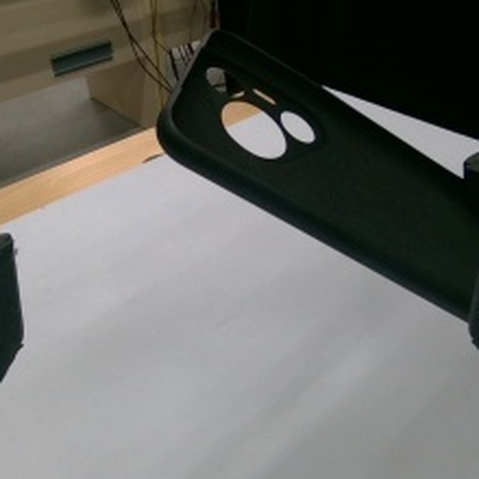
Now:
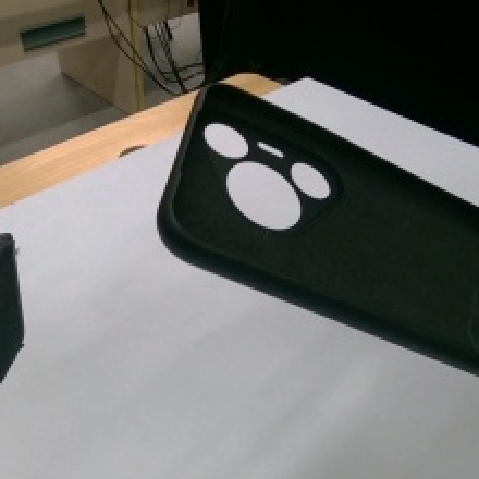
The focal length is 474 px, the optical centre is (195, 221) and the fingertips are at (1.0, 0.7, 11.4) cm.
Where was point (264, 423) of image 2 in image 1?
[269, 399]
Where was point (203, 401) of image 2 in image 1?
[213, 381]
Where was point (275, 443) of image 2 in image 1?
[278, 417]
